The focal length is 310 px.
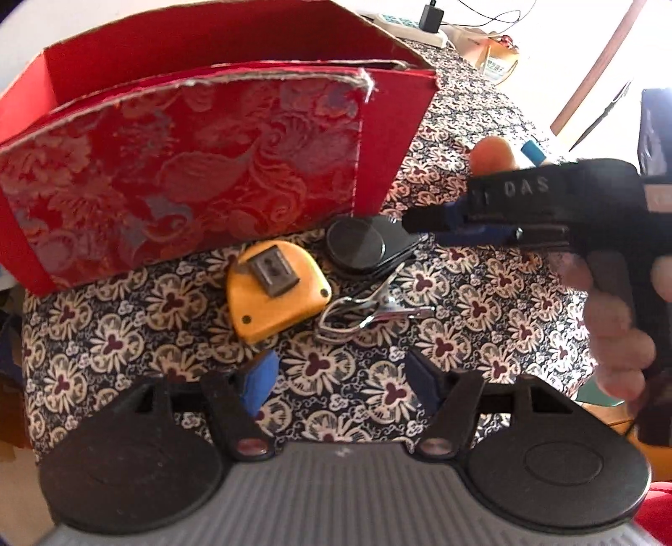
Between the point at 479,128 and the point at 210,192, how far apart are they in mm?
380

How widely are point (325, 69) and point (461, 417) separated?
139 millimetres

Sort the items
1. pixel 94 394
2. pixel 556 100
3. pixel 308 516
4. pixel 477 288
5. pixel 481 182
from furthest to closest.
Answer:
pixel 556 100 → pixel 477 288 → pixel 94 394 → pixel 481 182 → pixel 308 516

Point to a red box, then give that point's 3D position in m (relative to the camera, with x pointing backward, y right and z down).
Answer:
[189, 167], at (-0.129, -0.075, -0.053)

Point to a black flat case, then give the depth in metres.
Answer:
[365, 248], 0.204 metres

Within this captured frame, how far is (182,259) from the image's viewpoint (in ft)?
0.613

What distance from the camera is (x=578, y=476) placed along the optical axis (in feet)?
0.132

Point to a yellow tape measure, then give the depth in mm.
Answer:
(275, 289), 170 mm

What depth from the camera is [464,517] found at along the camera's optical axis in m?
0.039

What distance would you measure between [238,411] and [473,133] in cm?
41.4

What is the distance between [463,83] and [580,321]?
17.61 inches

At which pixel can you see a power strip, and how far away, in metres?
[412, 25], 0.519 metres

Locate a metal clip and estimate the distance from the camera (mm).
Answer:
(365,311), 191 mm

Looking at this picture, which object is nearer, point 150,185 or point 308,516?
point 308,516

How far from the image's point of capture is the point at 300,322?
183mm

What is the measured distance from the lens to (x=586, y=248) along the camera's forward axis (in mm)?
96

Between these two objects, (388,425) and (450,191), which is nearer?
(388,425)

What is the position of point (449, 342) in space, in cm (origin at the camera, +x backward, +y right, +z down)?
(-20.1, 7.0, 4.2)

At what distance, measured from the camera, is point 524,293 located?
0.240m

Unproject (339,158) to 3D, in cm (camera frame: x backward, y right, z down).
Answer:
(-16.7, -0.3, -6.8)

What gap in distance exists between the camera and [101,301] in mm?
159

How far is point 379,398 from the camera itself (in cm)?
17.3
